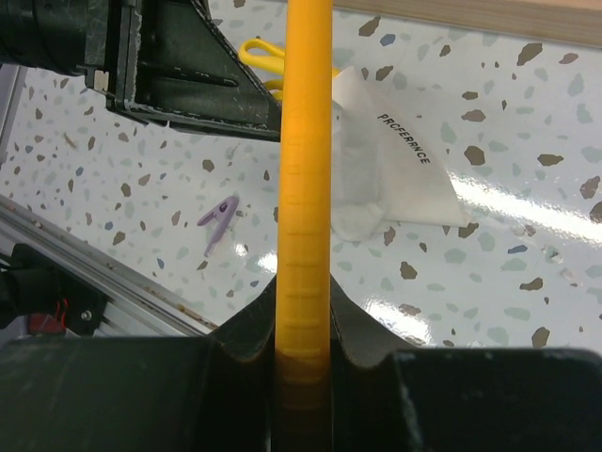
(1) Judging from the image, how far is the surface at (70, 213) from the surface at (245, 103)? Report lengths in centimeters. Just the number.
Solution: 46.9
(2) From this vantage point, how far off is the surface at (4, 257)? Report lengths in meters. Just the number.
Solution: 0.583
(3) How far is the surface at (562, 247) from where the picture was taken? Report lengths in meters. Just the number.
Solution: 0.324
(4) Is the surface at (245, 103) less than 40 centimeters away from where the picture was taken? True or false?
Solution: True.
